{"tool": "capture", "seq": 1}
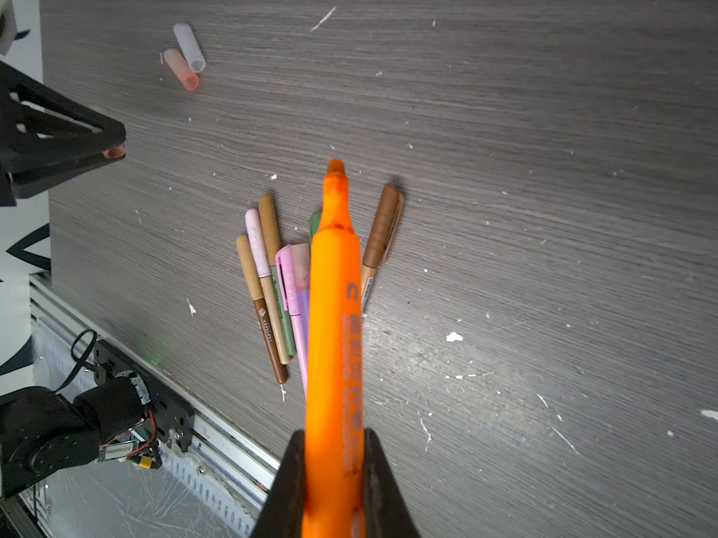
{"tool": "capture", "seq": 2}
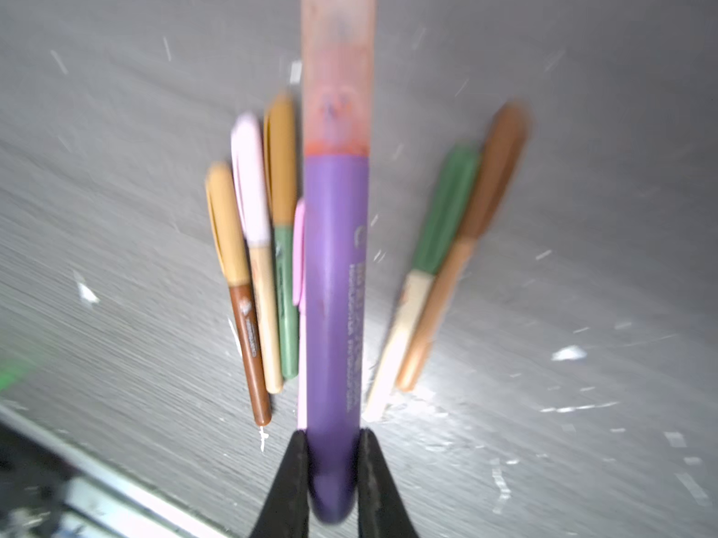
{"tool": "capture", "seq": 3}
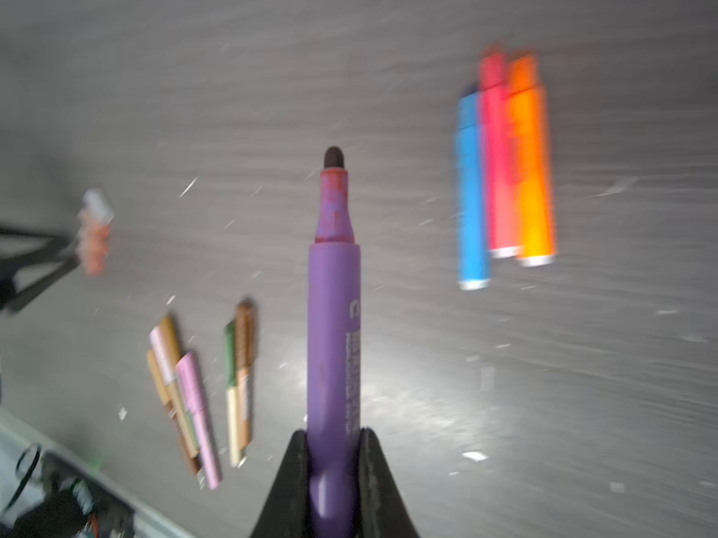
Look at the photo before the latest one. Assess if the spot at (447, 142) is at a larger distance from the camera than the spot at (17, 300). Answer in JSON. {"value": false}
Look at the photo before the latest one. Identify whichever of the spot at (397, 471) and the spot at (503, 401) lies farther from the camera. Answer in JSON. {"value": "spot at (503, 401)"}
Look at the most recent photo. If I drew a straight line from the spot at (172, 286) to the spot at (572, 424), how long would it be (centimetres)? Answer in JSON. {"value_cm": 38.1}
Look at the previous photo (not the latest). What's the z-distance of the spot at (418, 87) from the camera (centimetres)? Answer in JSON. {"value_cm": 15.6}
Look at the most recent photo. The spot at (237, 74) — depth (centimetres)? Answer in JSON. {"value_cm": 28.3}
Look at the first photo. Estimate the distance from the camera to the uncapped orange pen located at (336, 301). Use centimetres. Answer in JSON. {"value_cm": 8.5}
